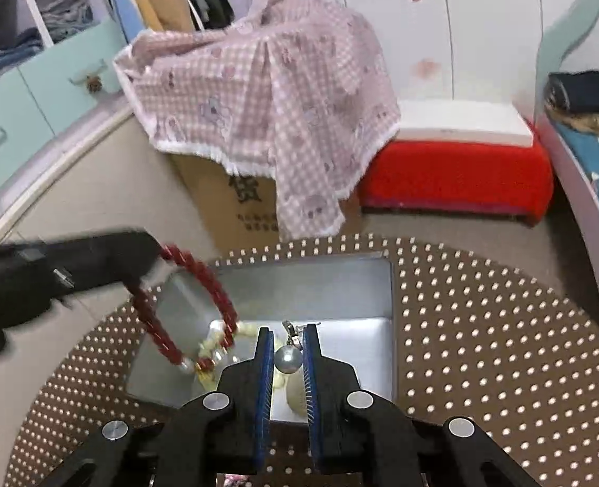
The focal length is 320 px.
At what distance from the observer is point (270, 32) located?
61.3 cm

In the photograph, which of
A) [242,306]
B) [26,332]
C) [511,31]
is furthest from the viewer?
[511,31]

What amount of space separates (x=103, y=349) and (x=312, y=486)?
23.0 cm

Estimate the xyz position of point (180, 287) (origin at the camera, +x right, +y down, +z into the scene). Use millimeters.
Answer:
(-82, 29, 211)

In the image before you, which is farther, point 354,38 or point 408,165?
point 408,165

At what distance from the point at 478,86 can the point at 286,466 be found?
1449 millimetres

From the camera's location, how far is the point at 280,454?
16.8 centimetres

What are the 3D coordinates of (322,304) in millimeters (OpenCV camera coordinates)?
(15, 40, 214)

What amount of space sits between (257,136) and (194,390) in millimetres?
601

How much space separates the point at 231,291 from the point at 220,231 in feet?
3.034

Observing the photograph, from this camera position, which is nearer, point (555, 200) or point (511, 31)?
point (511, 31)

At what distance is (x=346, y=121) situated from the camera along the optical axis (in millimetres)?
884

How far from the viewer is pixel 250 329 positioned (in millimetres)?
236

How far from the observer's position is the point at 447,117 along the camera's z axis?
1.065 m

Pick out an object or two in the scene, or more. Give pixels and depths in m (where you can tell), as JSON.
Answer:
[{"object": "silvery pearl pendant", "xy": [286, 360], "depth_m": 0.130}, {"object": "tin", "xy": [344, 290], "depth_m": 0.201}, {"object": "pink checked cloth", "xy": [265, 96], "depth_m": 0.637}, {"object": "red stool", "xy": [454, 175], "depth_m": 1.066}, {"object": "red bead bracelet", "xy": [186, 301]}]

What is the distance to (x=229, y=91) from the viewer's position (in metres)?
0.651

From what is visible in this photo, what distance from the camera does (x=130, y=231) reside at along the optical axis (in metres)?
0.108

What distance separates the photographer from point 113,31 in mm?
728
